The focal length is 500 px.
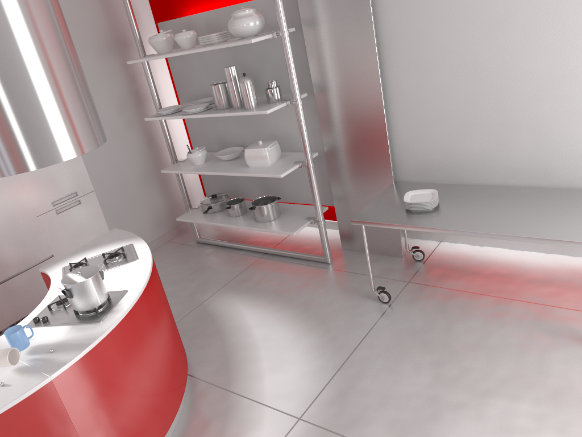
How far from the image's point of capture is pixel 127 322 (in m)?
2.55

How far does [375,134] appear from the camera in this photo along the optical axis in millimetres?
3887

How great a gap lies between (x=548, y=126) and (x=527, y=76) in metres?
0.35

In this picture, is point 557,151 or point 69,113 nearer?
point 69,113

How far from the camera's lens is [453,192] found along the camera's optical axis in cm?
357

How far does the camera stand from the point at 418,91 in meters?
3.62

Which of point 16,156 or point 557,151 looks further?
point 557,151

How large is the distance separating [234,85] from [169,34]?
34.1 inches

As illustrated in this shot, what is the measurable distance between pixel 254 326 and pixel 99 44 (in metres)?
3.09

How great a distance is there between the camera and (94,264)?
3157 millimetres

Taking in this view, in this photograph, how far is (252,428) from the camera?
9.32 feet

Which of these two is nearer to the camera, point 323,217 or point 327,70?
point 327,70

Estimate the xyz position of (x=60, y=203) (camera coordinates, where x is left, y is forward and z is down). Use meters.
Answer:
(2.11, 4.61, -0.13)

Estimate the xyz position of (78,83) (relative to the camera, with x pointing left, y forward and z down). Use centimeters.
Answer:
(103, 245, -65)

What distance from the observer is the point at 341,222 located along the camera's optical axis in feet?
14.7

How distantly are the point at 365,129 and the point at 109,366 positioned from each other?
8.24 ft

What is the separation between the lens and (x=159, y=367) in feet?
9.21

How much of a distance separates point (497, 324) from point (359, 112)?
71.4 inches

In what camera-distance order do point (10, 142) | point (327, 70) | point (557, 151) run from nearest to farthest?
point (10, 142)
point (557, 151)
point (327, 70)

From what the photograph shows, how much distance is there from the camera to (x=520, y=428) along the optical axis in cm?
248

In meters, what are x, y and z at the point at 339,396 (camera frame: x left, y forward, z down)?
(-0.28, 2.93, 1.03)

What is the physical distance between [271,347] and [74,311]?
138cm

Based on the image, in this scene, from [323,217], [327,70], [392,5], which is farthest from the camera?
[323,217]
